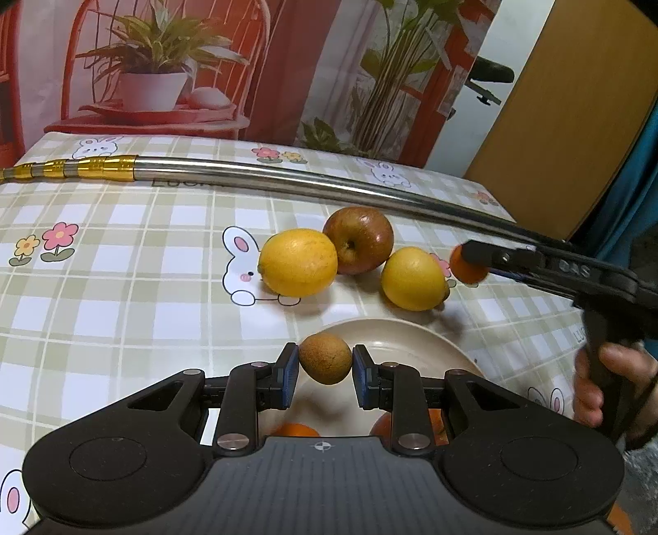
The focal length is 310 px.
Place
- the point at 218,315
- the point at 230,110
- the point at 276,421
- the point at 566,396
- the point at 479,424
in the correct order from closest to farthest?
the point at 479,424 < the point at 276,421 < the point at 218,315 < the point at 566,396 < the point at 230,110

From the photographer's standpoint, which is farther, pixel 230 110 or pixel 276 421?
pixel 230 110

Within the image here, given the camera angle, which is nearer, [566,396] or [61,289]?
[61,289]

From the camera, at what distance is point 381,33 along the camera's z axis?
49.8cm

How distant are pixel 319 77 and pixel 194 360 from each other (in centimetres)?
61.3

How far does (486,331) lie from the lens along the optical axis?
304 millimetres

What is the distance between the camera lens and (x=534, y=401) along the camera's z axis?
253 millimetres

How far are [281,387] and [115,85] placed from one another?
0.65 m

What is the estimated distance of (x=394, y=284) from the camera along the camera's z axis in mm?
264

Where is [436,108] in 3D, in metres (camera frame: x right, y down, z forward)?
(0.298, -0.442, 0.678)

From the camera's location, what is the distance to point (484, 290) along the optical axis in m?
0.35

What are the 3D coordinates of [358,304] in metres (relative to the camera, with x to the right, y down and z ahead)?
(0.032, 0.025, 0.275)

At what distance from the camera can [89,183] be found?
269 millimetres

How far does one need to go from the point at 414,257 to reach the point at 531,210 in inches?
22.02

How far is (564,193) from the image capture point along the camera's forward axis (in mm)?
531

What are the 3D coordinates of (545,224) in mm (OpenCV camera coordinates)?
(536, -128, 591)

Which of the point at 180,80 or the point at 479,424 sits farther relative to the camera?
the point at 180,80

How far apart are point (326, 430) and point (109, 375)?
0.15 metres

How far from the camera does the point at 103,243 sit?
0.23m

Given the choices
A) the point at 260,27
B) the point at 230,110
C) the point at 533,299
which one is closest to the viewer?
the point at 533,299

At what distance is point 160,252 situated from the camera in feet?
0.80

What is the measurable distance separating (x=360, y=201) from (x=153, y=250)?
25.6 centimetres

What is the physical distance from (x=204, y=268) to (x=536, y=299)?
0.45 meters
